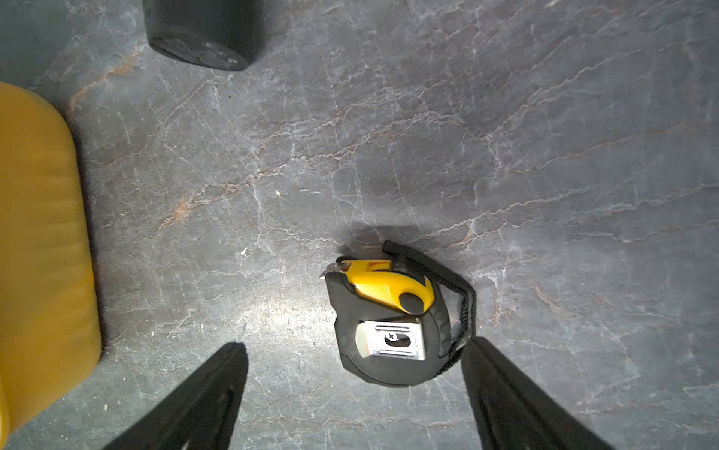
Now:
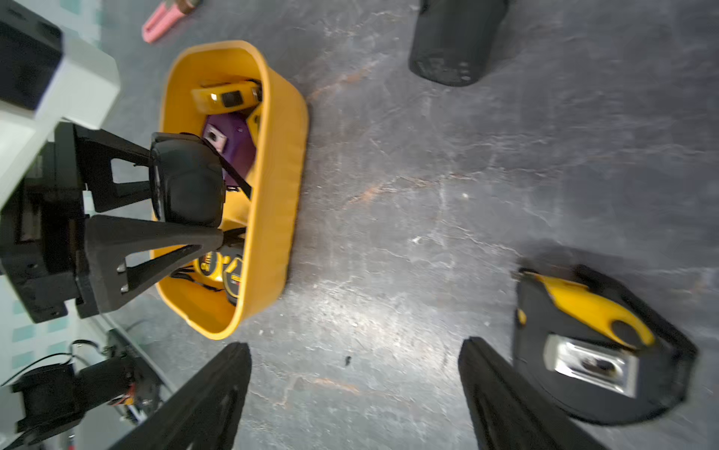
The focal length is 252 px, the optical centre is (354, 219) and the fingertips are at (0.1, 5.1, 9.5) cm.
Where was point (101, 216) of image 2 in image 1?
out of view
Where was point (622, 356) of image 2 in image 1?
[411, 325]
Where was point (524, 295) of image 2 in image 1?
[331, 292]
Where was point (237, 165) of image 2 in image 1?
out of view
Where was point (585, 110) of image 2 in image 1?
[359, 85]
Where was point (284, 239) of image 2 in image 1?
[77, 295]
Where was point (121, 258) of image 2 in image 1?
out of view
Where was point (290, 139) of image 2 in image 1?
[34, 171]
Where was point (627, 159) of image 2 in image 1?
[400, 131]
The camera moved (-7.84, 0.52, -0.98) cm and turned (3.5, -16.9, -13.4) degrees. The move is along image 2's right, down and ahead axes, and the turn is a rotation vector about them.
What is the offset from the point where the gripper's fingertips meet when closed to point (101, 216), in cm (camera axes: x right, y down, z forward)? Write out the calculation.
In image 1: out of view, so can't triangulate
Estimated depth ≈ 14.8 cm
Right of the camera = (x − centre x) × depth / focal length = (101 − 354) × 14.8 / 252 = -14.9 cm
Down from the camera = (y − centre y) × depth / focal length = (216 − 219) × 14.8 / 252 = -0.2 cm
From the fingertips = (right, down, depth) − fingertips = (-14.9, -0.2, 14.8) − (0.1, 5.1, 9.5) = (-15.0, -5.3, 5.3) cm
Between the fingers? no
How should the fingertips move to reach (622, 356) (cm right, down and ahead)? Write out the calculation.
In image 1: (411, 325)
Lens distortion: small
Corrected for the turn = (411, 325) rotated by (-3.5, 16.9, 13.4) degrees = (466, 377)
Disparity in x = 466 − 622 = -156 px
Pixels from centre = 466 − 354 = 112 px
Depth = (focal length × move right − pixels from centre × move ahead) / disparity = (252 × (-7.84) − 112 × (-0.98)) / (-156) = (-1975.68 − (-109.76)) / (-156) = -1865.92 / (-156) = 12.0 cm
Right of the camera ≈ 12.8 cm
Down from the camera ≈ 6.1 cm
From the fingertips = (right, down, depth) − fingertips = (12.8, 6.1, 12.0) − (0.1, 5.1, 9.5) = (12.7, 1.0, 2.5) cm
Between the fingers? no
